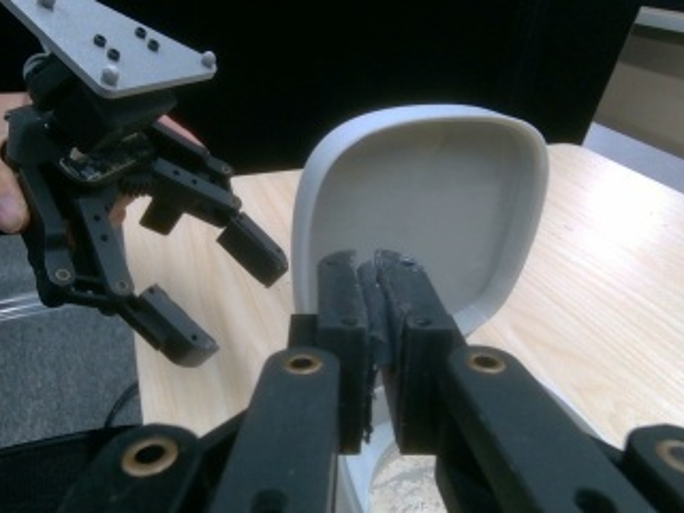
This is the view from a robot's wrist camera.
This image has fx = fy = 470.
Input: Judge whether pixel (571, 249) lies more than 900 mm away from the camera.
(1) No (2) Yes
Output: (1) No
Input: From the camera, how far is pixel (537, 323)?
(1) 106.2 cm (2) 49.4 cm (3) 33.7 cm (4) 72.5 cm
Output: (3) 33.7 cm
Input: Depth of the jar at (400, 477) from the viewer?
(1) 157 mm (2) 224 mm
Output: (2) 224 mm
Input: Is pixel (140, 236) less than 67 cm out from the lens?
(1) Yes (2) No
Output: (1) Yes
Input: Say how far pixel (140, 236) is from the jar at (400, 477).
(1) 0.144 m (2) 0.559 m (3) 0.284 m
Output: (3) 0.284 m
